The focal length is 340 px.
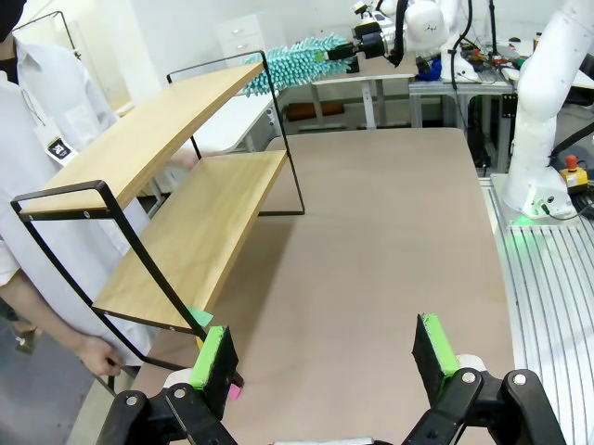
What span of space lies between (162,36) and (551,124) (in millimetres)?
1952

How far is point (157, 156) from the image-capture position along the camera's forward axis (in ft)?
0.98

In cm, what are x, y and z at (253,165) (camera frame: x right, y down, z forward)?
(-8.8, -11.8, 62.0)

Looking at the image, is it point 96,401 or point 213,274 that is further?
point 96,401

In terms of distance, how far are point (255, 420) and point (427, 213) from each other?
50.0 cm

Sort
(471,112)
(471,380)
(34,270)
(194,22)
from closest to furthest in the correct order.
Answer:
1. (471,380)
2. (34,270)
3. (194,22)
4. (471,112)

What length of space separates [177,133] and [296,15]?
3.04 metres

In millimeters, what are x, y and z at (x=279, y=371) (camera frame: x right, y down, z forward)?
(-31, 212, 471)

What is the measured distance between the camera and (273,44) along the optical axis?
1.88 metres

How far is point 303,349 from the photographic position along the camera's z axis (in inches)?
19.32

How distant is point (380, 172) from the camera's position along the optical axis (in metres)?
0.80

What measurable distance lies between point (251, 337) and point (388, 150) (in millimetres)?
608

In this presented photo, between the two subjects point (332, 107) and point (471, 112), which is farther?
point (332, 107)

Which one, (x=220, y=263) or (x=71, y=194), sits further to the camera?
(x=220, y=263)

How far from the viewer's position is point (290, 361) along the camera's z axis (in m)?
0.48

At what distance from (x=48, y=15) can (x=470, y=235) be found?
4.27 m

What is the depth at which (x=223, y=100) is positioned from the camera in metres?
0.41

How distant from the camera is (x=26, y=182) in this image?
1.449 feet

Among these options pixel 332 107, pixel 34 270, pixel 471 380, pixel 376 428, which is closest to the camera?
pixel 471 380

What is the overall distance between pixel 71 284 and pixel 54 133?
31.3 cm

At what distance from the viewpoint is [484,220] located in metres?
0.61

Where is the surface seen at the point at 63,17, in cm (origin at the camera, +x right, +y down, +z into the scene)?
(-259.1, -231.4, 247.0)

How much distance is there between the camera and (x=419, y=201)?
0.69 metres
